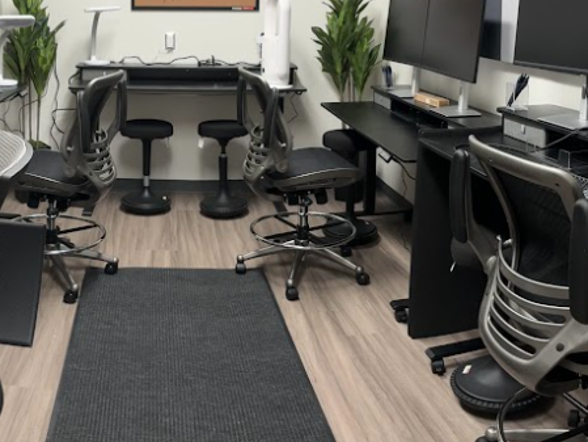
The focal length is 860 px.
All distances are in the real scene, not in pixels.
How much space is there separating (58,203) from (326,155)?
136 cm

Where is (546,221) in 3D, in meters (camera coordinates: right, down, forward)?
(0.58, 0.00, 2.11)

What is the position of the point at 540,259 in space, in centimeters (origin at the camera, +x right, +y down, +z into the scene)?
(59, 9, 219)

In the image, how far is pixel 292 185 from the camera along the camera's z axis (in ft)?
13.4

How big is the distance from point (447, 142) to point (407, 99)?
126cm

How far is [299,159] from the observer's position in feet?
14.0

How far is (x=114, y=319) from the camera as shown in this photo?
3.50 m

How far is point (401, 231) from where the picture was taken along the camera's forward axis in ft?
16.5

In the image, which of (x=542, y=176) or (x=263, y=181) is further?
(x=263, y=181)

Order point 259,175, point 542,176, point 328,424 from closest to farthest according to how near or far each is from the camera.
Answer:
point 542,176
point 328,424
point 259,175

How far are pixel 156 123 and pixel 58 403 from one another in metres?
2.87

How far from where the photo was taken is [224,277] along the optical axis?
414cm

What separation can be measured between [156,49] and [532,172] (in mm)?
4244

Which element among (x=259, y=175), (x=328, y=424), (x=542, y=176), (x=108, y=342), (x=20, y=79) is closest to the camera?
(x=542, y=176)

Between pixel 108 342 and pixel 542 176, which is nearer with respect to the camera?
pixel 542 176

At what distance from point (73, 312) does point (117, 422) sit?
1052 millimetres

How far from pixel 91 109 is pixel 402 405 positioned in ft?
6.34

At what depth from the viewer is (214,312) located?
3.65m

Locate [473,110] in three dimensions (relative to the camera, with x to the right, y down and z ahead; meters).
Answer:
(0.83, -0.52, 4.18)

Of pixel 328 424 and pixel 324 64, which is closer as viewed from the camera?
pixel 328 424

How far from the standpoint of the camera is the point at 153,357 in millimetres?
3141

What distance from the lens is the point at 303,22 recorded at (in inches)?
230

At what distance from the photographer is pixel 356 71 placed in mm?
5625
